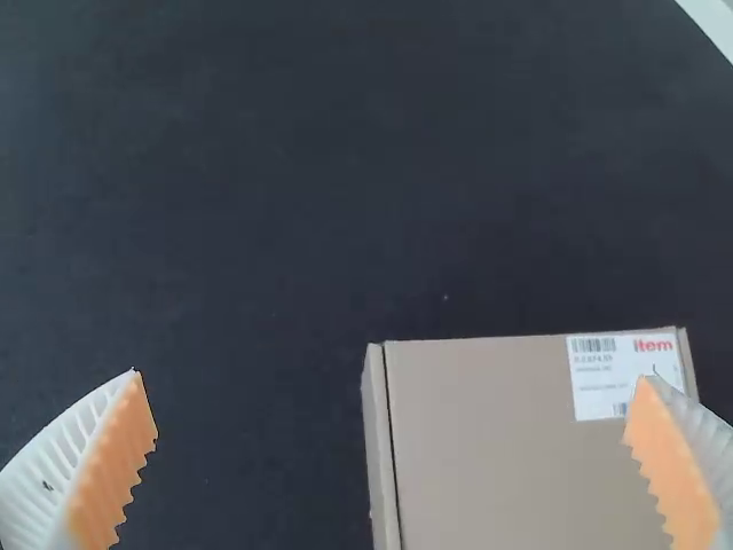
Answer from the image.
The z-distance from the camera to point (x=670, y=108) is 515 mm.
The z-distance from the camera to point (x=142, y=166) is 425 mm.
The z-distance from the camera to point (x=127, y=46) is 475 mm.
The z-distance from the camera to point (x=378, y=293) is 405 mm.
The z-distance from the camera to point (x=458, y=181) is 448 mm.
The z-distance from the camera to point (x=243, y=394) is 368 mm.
